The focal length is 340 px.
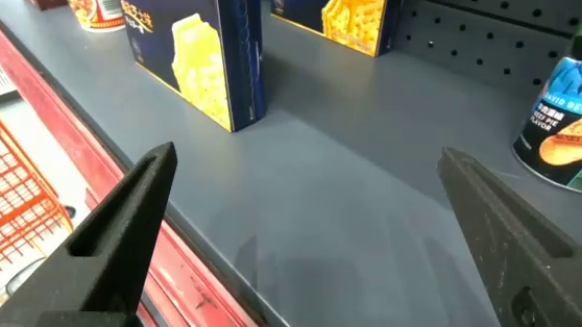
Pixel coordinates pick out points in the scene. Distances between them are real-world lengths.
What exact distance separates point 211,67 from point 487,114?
0.18 meters

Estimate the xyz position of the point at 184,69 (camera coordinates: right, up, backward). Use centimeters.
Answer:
(-7.1, 6.3, -22.6)

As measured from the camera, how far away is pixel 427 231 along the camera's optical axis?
6.47 inches

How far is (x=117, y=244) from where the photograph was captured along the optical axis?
0.253ft

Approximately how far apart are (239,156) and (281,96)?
65mm

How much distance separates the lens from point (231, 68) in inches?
7.53

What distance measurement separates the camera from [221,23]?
17.4 centimetres

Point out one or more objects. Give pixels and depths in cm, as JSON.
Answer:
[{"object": "blue can", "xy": [579, 114], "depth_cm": 16.5}, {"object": "yellow-and-blue box", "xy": [209, 46], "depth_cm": 19.0}, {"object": "shelf", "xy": [349, 186], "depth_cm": 18.4}]

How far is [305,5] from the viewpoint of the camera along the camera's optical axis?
35.3 centimetres

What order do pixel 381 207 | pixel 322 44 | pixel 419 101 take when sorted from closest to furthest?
pixel 381 207 < pixel 419 101 < pixel 322 44

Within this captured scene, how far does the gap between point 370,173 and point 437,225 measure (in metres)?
0.04

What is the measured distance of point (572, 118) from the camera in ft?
0.55

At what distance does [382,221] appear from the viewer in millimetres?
168

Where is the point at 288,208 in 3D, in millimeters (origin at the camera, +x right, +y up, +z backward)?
(-1, -23, -174)

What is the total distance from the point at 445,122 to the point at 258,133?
0.12 m

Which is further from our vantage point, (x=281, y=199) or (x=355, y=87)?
(x=355, y=87)

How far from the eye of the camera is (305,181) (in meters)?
0.19

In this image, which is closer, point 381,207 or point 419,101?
point 381,207
